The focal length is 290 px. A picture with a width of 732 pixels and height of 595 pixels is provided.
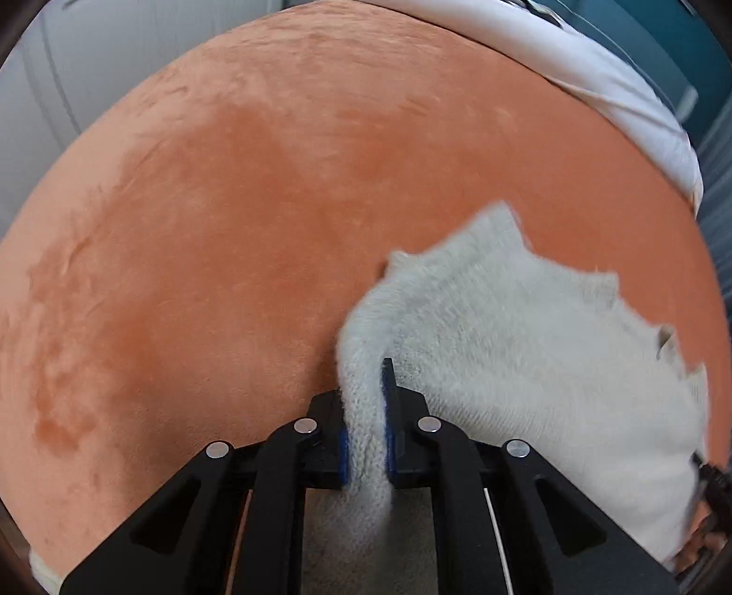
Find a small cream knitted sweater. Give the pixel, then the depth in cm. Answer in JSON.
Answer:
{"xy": [518, 347], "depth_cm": 14.0}

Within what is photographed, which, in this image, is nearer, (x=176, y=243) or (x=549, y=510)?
(x=549, y=510)

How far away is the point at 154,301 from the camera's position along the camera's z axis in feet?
0.377

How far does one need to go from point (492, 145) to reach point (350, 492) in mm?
283

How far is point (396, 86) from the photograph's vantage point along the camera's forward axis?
23.7cm

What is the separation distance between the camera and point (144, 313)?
11.1 cm

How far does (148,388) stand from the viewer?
9.9 cm

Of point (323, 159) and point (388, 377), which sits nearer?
point (388, 377)

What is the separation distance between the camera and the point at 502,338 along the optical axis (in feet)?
0.463

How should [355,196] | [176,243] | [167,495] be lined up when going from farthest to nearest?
[355,196] → [176,243] → [167,495]

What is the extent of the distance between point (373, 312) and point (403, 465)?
7.4 centimetres

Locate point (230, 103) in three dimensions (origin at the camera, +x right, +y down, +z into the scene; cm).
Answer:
(-11.2, -16.0, 18.0)

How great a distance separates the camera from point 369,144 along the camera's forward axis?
0.615 feet

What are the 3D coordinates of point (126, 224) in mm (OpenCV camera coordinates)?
(-144, -43, 124)

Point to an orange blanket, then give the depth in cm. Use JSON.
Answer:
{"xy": [227, 215], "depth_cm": 14.1}

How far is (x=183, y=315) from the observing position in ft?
0.383

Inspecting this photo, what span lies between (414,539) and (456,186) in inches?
8.42

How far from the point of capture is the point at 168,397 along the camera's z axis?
0.101 meters

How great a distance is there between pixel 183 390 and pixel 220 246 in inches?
2.90
